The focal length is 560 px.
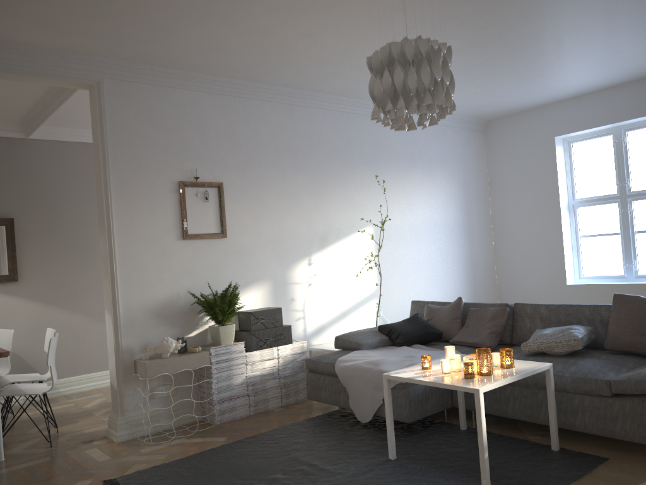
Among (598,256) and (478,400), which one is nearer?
(478,400)

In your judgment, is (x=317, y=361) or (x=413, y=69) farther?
(x=317, y=361)

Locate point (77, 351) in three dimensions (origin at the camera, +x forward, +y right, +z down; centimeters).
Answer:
(593, -261, 106)

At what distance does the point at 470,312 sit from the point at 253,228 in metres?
1.99

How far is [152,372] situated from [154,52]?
2.29 m

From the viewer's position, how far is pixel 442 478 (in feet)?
9.71

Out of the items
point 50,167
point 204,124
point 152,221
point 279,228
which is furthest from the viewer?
point 50,167

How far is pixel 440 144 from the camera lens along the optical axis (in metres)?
6.63

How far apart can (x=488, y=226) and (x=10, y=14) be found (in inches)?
221

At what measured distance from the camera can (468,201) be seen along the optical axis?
22.7ft

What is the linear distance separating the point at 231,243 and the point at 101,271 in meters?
2.17

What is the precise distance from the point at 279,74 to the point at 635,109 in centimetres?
376

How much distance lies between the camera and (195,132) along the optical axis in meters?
4.61

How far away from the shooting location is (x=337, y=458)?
3364 millimetres

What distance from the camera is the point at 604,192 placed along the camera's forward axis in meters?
6.33

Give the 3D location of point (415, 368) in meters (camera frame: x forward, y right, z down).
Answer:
(3.39, 0.56, 0.71)

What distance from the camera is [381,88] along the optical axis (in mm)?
2238

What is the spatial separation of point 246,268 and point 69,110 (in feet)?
7.61

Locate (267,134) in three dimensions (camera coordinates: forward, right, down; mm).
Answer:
(5061, -499, -1059)

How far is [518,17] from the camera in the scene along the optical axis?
12.9 ft

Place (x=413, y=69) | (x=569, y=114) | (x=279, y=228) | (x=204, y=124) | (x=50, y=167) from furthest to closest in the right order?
(x=569, y=114)
(x=50, y=167)
(x=279, y=228)
(x=204, y=124)
(x=413, y=69)

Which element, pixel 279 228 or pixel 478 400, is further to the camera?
pixel 279 228

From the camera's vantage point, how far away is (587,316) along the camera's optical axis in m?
3.99
